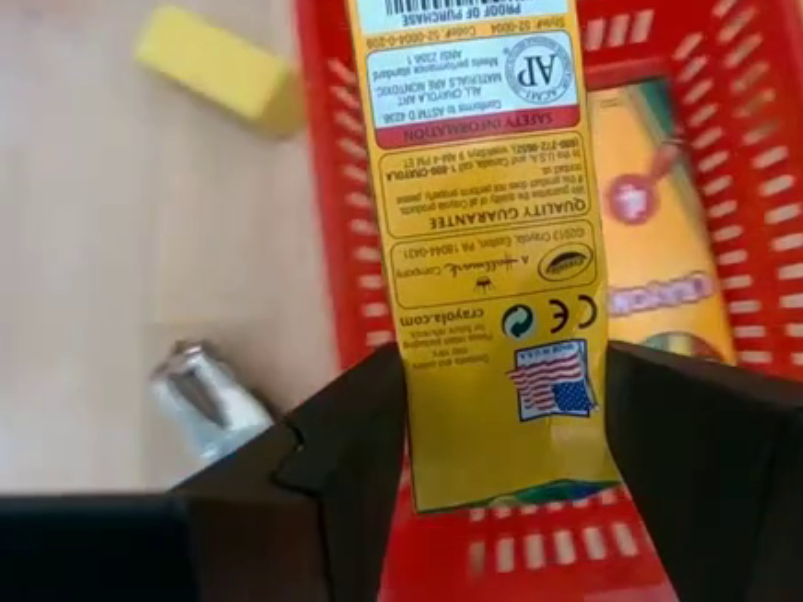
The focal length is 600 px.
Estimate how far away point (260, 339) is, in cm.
19.3
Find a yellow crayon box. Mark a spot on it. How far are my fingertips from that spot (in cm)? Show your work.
Where the fingertips would meet: pixel (510, 368), depth ≈ 10.9 cm
Yellow crayon box: pixel (461, 4), depth ≈ 9.5 cm
Ahead = object depth − fingertip depth = 9.5 − 10.9 = -1.4 cm
Right of the fingertips ≈ -0.9 cm
Down from the fingertips ≈ -6.0 cm
Total distance = √(ahead² + right² + down²) = √((-1.4)² + (-0.9)² + (-6.0)²) = 6.2 cm
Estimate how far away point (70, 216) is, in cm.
20.5
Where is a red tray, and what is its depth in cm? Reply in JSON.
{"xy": [689, 4], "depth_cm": 15.7}
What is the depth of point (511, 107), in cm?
9.6
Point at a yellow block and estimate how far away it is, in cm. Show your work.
Pixel: (194, 52)
Opposite edges: (211, 99), (243, 41)
Apparent span = √((243 − 211)² + (99 − 41)²) = 66 px
Actual span ≈ 2.2 cm
Depth = focal length × actual span ÷ apparent span = 600 × 2.2 ÷ 66 = 20.0 cm
